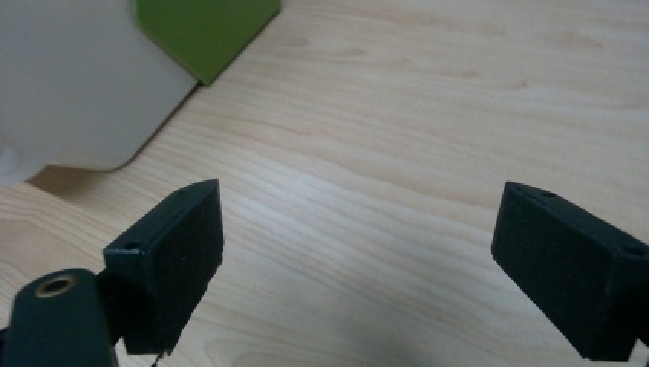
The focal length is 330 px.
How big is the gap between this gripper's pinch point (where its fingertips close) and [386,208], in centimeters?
7.0

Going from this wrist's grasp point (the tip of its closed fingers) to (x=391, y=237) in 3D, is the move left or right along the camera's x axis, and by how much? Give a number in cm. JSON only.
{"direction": "right", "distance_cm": 2.5}

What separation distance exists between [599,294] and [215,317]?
0.462 ft

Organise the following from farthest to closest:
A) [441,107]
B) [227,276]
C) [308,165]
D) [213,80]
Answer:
[213,80] > [441,107] > [308,165] > [227,276]

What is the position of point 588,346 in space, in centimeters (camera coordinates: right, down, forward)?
(5.2, 3.2, 6.5)

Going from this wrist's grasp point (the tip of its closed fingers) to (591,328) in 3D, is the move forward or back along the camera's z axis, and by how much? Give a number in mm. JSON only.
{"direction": "back", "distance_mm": 48}

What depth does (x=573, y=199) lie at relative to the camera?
6.78 inches

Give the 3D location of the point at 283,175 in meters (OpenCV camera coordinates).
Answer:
(-0.023, -0.005, 0.195)

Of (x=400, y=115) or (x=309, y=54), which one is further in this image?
(x=309, y=54)

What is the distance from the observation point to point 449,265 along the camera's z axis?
15.8 centimetres

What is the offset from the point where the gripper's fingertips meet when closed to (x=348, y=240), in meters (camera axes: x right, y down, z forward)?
(0.003, 0.023, 0.056)

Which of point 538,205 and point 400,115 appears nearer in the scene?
point 538,205

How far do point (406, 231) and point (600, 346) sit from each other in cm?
10.6

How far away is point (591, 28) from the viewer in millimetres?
260

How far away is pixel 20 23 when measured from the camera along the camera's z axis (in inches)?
5.37

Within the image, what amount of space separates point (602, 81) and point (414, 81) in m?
0.12

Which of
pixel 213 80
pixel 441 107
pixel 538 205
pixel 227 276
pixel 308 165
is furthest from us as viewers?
pixel 213 80

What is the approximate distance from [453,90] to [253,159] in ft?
0.47

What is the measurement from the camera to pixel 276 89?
242 millimetres

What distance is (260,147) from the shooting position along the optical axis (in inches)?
8.25

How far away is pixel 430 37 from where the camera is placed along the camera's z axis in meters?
0.27

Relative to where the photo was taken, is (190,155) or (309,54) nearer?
(190,155)

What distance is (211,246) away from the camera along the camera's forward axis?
8.4 centimetres

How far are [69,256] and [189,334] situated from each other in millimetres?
84

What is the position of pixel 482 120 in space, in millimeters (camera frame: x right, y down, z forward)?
(101, -40, 210)

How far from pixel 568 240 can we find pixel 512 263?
1.9 cm

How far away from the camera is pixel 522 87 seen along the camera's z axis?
22.5 centimetres
